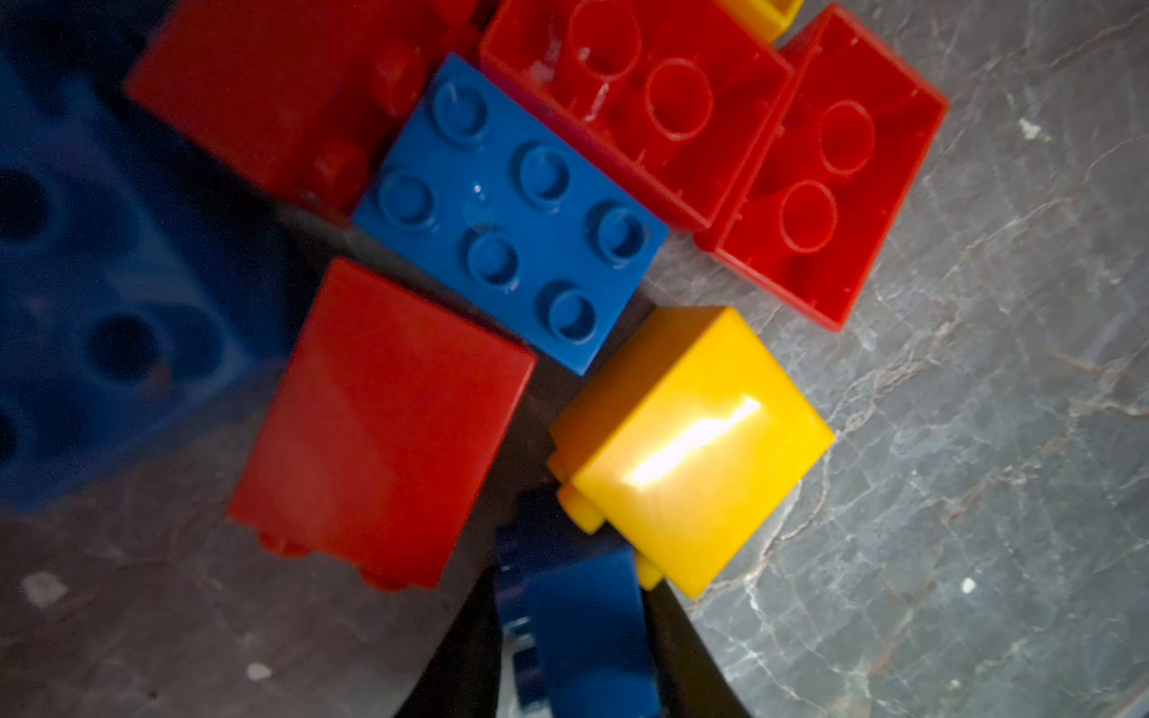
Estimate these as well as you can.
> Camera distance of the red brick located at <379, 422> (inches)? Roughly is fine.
Around 2 inches.
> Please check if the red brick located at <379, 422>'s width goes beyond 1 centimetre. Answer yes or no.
Yes.
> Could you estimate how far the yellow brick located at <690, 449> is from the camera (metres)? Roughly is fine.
Around 0.07 metres.
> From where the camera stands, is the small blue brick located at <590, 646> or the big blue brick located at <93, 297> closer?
The big blue brick.
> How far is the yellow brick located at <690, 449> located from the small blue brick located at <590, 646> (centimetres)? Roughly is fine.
Around 4 centimetres.
